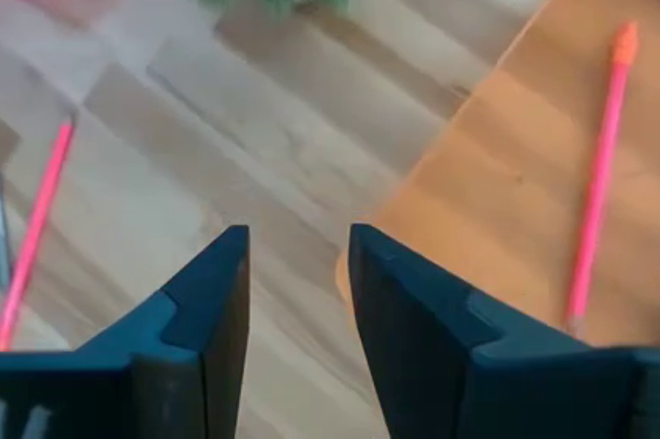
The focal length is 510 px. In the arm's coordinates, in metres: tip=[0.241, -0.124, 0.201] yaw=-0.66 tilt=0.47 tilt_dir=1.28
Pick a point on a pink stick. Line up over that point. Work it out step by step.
Pink stick: at (599, 174)
Going straight down, the gripper lands at: (335, 212)
Error right in the image ≈ 0.153 m
Error up in the image ≈ 0.023 m
Image right, in the arm's axes = (cos(yaw), sin(yaw)) = (cos(-0.66), sin(-0.66)) = (0.790, -0.613)
Image up, in the arm's axes = (-sin(yaw), cos(yaw)) = (0.613, 0.790)
Move = error right × image right + error up × image up = 0.153 × (0.790, -0.613) + 0.023 × (0.613, 0.790) = (0.135, -0.076) m
Target = tip + move = (0.241, -0.124) + (0.135, -0.076) = (0.376, -0.200) m
Length of the move = √(0.135² + (-0.076)²) = 0.155 m
Lined up already (within 0.02 m)? 0.155 ≥ 0.02, so no
